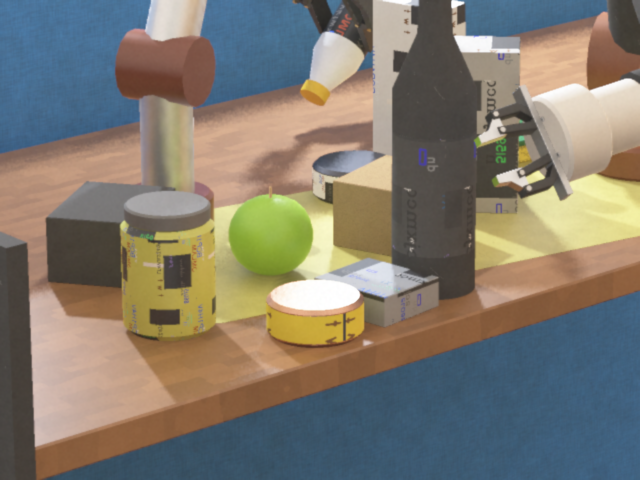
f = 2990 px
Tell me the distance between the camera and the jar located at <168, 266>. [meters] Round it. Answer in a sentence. The depth at the jar located at <168, 266> is 2.6 meters.
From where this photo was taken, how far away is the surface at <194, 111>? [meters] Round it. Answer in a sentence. The depth of the surface at <194, 111> is 3.3 meters.
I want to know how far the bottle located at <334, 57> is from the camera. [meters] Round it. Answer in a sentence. The distance from the camera to the bottle located at <334, 57> is 3.2 meters.
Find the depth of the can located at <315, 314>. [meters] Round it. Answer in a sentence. The can located at <315, 314> sits 2.6 meters from the camera.
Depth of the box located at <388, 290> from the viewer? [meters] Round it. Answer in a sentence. The distance from the camera to the box located at <388, 290> is 2.6 meters.
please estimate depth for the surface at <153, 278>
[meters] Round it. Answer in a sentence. The distance from the camera to the surface at <153, 278> comes out to 2.6 meters.
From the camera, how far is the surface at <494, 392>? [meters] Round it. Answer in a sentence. Measured from the camera, the surface at <494, 392> is 3.7 meters away.
